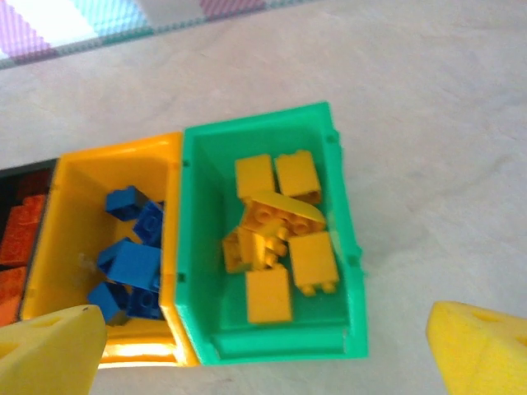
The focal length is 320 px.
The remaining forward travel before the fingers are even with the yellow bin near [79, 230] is 17 cm.
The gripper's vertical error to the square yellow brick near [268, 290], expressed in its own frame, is 10 cm down.
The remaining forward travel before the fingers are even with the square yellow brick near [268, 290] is 12 cm.
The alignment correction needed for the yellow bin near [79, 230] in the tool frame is 16 cm to the left and 8 cm down.
